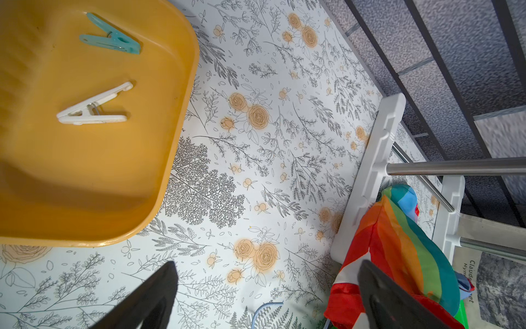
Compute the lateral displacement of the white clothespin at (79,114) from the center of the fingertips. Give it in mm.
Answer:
209 mm left
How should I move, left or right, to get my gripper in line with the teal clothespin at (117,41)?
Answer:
left
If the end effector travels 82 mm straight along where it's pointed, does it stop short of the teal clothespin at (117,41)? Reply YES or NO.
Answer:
YES
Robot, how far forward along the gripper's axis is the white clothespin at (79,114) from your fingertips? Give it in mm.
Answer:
146 mm
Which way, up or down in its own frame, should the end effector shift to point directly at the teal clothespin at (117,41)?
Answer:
up
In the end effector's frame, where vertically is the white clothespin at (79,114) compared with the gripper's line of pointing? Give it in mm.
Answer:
40 mm up
